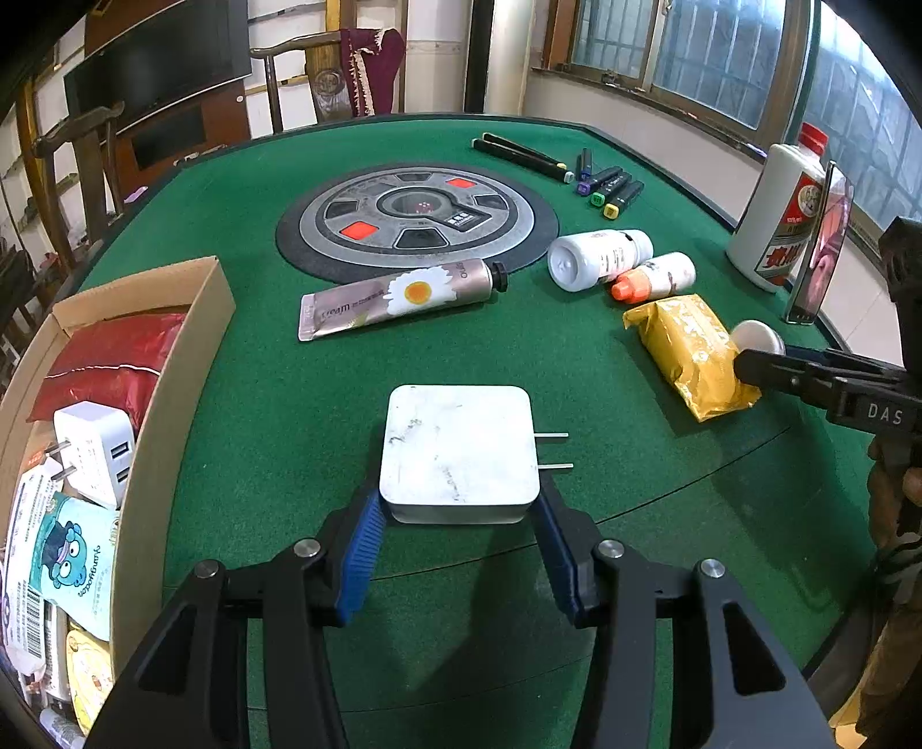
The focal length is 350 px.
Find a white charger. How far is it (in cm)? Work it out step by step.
Location: (460, 449)
Endpoints: (382, 454), (536, 455)
Apparent size = √((536 − 382)² + (455 − 454)²) = 154 px
Actual size ≈ 5.0 cm
Depth = focal length × actual size ÷ apparent size = 350 × 5.0 ÷ 154 = 11.4 cm
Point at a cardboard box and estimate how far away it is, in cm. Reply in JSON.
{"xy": [173, 369], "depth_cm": 11.5}
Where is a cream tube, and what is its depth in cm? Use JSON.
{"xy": [398, 297], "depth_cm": 17.3}
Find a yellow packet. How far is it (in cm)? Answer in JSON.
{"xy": [692, 351], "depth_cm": 15.1}
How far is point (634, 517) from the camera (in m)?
0.126
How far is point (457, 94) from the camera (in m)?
1.686
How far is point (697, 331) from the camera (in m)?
0.157
